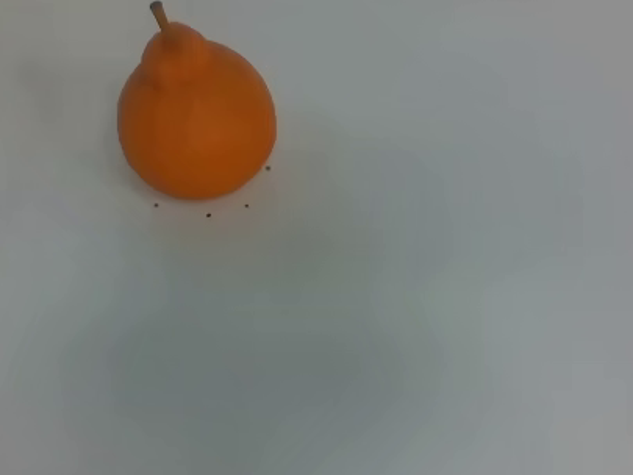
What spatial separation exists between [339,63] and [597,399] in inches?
9.99

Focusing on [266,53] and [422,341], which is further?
[266,53]

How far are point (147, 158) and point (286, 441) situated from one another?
0.16 m

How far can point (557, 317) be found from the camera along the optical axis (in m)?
0.46

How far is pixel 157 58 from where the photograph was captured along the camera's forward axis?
451 mm

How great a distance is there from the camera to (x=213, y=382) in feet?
1.36

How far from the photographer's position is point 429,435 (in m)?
0.41

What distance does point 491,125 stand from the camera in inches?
21.48

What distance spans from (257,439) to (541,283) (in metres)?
0.16

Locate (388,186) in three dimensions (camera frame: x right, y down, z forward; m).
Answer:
(0.038, -0.027, 0.507)

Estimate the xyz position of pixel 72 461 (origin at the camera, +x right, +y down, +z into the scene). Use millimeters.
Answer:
(-100, 92, 384)

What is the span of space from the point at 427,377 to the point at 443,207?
108mm

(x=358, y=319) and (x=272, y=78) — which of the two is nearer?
(x=358, y=319)

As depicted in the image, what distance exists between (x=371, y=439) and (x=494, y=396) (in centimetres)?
6.0

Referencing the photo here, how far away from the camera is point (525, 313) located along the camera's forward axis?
456mm

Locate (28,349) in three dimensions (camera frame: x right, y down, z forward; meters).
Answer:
(-0.129, 0.050, 0.419)

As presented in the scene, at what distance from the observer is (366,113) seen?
1.789ft

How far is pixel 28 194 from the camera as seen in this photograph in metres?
0.48

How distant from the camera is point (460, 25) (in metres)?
0.61

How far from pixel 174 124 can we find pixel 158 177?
0.110ft

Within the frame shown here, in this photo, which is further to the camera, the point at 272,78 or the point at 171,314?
the point at 272,78
